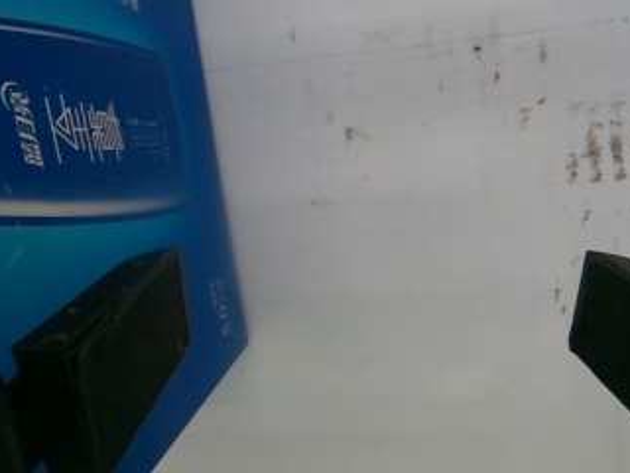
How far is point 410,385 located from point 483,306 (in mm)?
66

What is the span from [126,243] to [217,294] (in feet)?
0.261

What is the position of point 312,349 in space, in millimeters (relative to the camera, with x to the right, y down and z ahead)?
(-1, 69, 263)

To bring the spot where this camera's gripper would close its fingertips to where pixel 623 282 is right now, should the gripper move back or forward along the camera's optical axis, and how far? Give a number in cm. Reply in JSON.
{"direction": "back", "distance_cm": 3.6}

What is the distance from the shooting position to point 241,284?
0.260 meters

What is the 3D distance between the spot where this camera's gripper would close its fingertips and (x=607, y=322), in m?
0.054

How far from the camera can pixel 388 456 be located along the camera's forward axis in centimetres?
27.1

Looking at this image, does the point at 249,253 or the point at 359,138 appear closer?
the point at 359,138

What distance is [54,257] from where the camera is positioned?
4.82 inches

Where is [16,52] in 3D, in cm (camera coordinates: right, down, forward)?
(-7.8, -4.8, 11.5)

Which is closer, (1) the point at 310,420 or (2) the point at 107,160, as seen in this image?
(2) the point at 107,160

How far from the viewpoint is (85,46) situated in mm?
142

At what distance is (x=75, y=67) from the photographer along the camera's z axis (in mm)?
137

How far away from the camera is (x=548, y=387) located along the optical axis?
242mm

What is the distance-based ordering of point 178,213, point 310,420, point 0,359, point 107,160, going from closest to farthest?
point 0,359 < point 107,160 < point 178,213 < point 310,420

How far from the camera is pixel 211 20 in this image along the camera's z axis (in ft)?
0.753

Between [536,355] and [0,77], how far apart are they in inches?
10.50

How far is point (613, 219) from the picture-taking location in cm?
21.7

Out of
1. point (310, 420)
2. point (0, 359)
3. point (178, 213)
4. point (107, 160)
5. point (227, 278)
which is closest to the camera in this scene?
point (0, 359)

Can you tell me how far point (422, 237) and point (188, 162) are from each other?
12.9 centimetres

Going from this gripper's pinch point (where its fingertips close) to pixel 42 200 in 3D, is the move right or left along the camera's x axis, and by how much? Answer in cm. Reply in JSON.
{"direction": "left", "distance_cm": 8.9}

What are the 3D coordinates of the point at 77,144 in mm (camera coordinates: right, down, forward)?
(-73, -28, 134)

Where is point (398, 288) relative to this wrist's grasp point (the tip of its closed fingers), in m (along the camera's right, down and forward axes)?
(0.033, 0.022, 0.132)

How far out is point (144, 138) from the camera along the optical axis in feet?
0.563

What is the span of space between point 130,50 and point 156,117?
2.7 cm

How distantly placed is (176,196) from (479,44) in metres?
0.165

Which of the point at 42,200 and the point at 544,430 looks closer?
the point at 42,200
